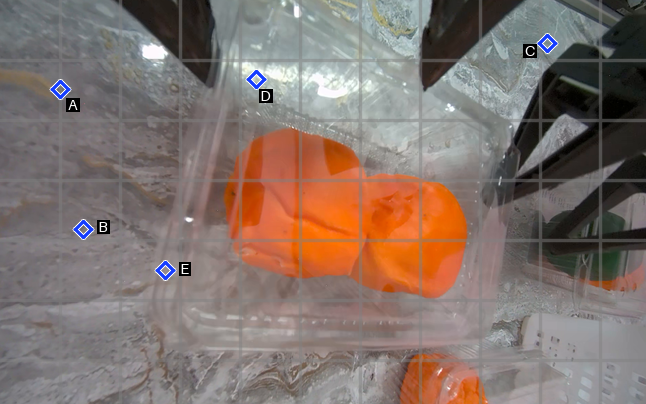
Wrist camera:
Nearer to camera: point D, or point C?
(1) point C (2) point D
2
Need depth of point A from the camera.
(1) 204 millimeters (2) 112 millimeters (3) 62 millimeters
2
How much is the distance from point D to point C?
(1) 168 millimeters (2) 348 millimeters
2
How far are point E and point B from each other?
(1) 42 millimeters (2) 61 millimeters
1
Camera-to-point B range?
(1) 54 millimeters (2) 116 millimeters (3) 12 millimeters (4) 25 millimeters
2
